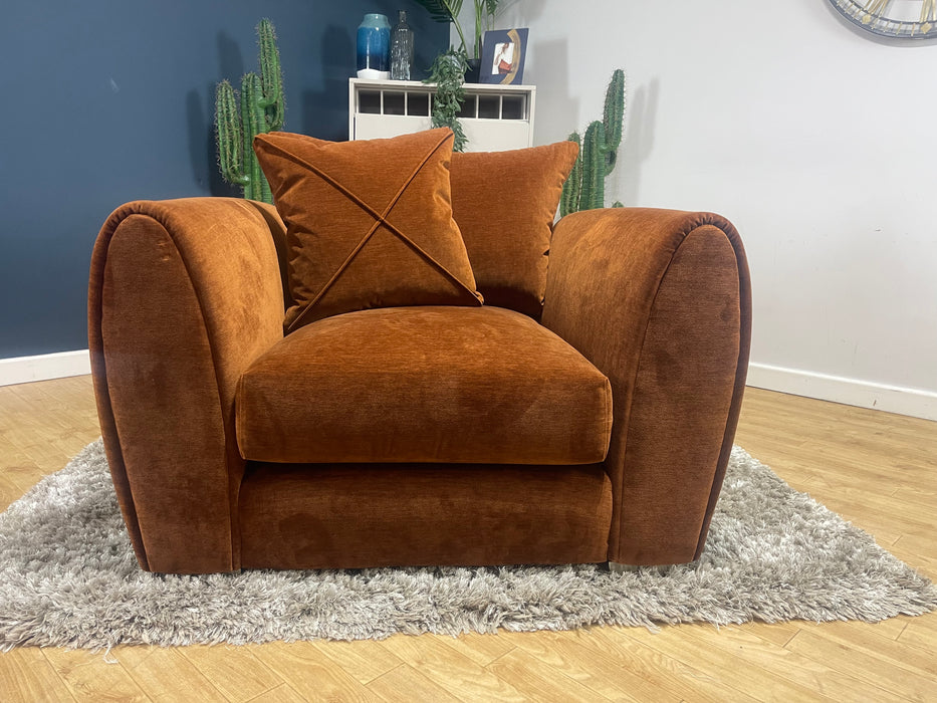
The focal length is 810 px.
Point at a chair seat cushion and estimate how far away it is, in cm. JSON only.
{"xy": [423, 393], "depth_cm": 141.5}
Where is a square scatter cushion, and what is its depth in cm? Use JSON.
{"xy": [367, 223], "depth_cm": 174.3}
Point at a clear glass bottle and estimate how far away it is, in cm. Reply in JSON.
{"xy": [401, 49], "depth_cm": 341.8}
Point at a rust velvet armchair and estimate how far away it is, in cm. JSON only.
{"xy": [415, 387], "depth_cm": 141.4}
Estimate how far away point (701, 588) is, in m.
1.519
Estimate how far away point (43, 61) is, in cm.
268.1
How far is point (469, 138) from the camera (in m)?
3.458
